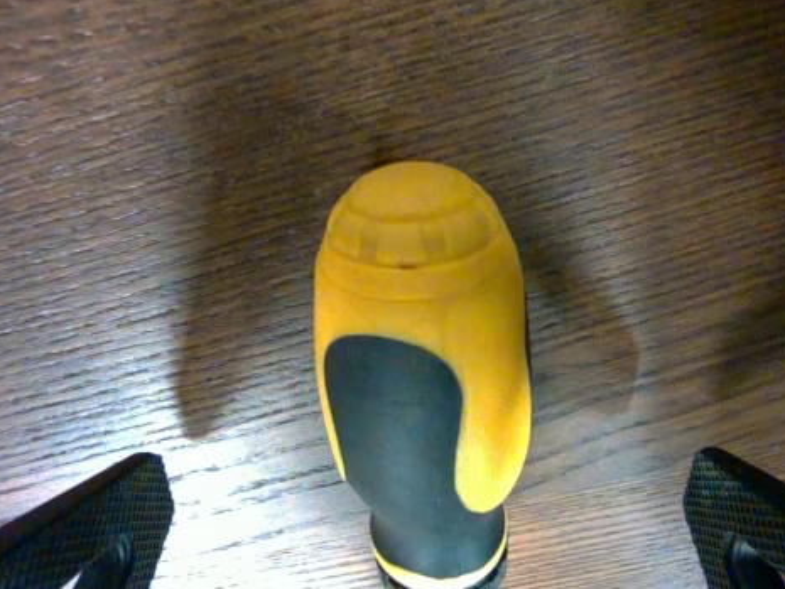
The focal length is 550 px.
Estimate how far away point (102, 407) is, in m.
0.10
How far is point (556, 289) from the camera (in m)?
0.09
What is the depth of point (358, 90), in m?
0.08
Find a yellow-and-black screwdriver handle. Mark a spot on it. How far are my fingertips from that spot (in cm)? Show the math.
Where the fingertips would meet: pixel (426, 480), depth ≈ 9.5 cm
Yellow-and-black screwdriver handle: pixel (421, 336), depth ≈ 6.2 cm
Ahead = object depth − fingertip depth = 6.2 − 9.5 = -3.3 cm
Right of the fingertips ≈ 0.0 cm
Down from the fingertips ≈ -2.8 cm
Distance = √(ahead² + right² + down²) = √((-3.3)² + 0.0² + (-2.8)²) = 4.3 cm
